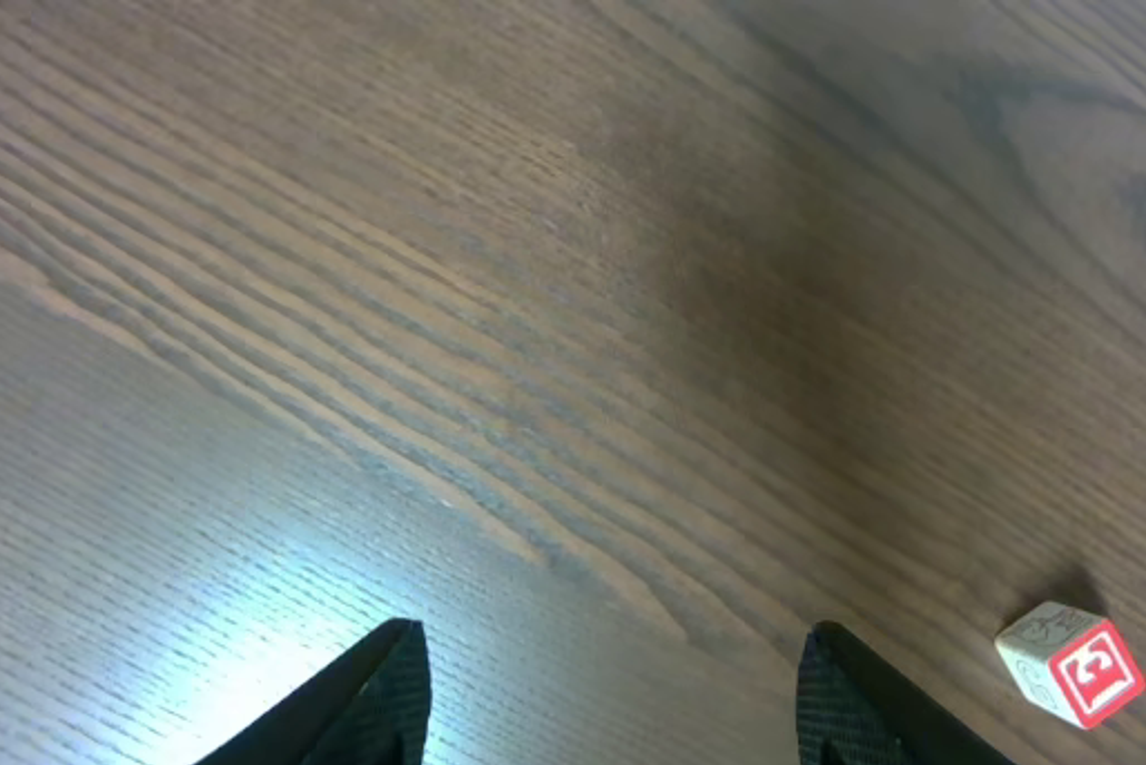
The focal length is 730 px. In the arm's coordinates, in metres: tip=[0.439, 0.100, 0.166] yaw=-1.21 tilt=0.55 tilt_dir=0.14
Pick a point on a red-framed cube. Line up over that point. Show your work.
Red-framed cube: at (1069, 665)
Where the gripper would land: (539, 529)
Error right in the image ≈ 0.189 m
Error up in the image ≈ -0.046 m
Image right, in the arm's axes = (cos(yaw), sin(yaw)) = (cos(-1.21), sin(-1.21)) = (0.353, -0.936)
Image up, in the arm's axes = (-sin(yaw), cos(yaw)) = (0.936, 0.353)
Move = error right · image right + error up · image up = 0.189 · (0.353, -0.936) + (-0.046) · (0.936, 0.353) = (0.024, -0.193) m
Target = tip + move = (0.439, 0.100) + (0.024, -0.193) = (0.463, -0.093) m
Length of the move = √(0.024² + (-0.193)²) = 0.194 m
Lined up before the move (within 0.02 m)? 0.194 ≥ 0.02, so no
